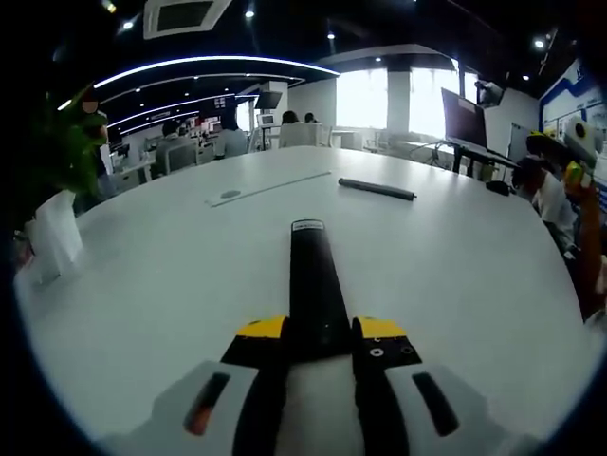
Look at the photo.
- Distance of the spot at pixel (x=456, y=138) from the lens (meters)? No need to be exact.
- The depth is 0.63 m.
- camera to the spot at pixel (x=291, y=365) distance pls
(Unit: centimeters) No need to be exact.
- Around 10 cm.
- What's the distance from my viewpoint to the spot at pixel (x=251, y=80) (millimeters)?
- Looks like 4644 mm.
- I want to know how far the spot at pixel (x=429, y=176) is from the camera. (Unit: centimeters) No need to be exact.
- 50 cm or so.
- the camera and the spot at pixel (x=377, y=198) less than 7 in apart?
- No.
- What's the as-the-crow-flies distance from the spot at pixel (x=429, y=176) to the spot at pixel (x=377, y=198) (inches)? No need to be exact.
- About 12 in apart.
